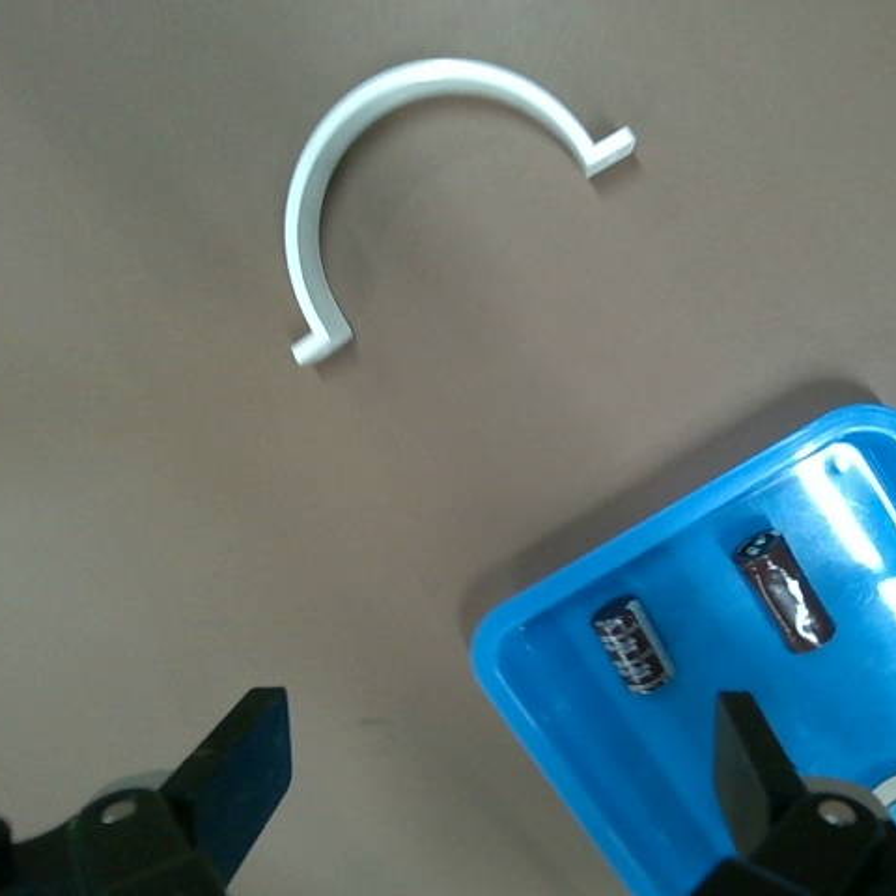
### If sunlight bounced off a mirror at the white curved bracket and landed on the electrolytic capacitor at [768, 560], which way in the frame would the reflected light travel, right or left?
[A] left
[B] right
B

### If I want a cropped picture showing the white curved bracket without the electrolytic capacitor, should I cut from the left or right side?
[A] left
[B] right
B

